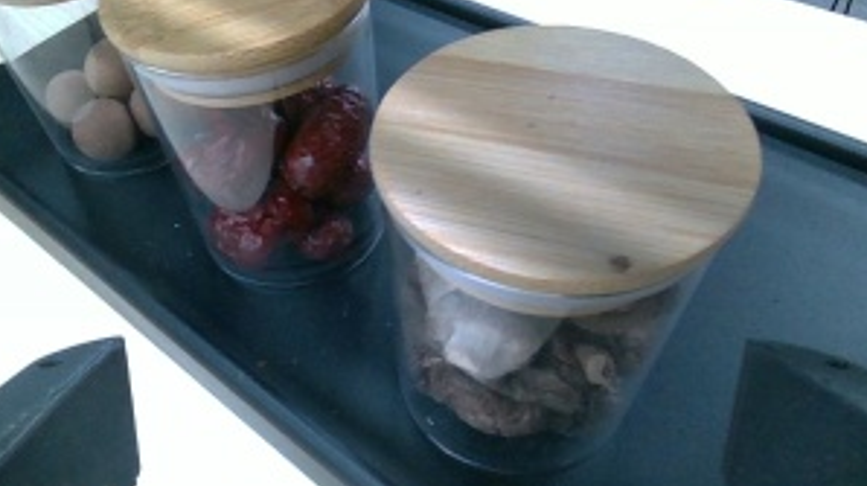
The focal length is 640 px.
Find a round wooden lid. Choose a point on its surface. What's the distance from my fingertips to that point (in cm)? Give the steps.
Where the fingertips would meet: pixel (421, 357), depth ~ 11.2 cm
Round wooden lid: pixel (565, 152), depth ~ 10.4 cm
Forward = object depth - fingertip depth = 10.4 - 11.2 = -0.8 cm
Right of the fingertips ~ 2.3 cm
Down from the fingertips ~ -3.4 cm
Distance = sqrt(forward**2 + right**2 + down**2) = sqrt((-0.8)**2 + 2.3**2 + (-3.4)**2) = 4.2 cm
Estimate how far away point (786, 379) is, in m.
0.08
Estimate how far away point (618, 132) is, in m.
0.11
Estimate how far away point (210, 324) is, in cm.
19.1
